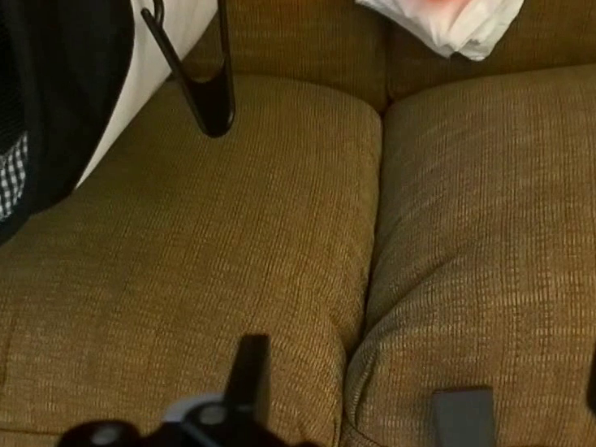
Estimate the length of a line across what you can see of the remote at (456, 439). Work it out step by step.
Actual size ≈ 4.8 cm
Edges: (435, 441), (495, 437)
Size in the image = √((495 − 435)² + (441 − 437)²) = 60 px
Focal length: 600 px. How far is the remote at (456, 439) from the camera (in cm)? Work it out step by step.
Distance = focal length × actual size ÷ size in the image = 600 × 4.8 ÷ 60 = 48.0 cm
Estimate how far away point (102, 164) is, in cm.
59.6
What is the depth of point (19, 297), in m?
0.538
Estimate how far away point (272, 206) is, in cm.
57.0
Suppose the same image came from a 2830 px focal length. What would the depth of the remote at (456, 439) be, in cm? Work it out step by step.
Distance = focal length × actual size ÷ size in the image = 2830 × 4.8 ÷ 60 = 226.4 cm
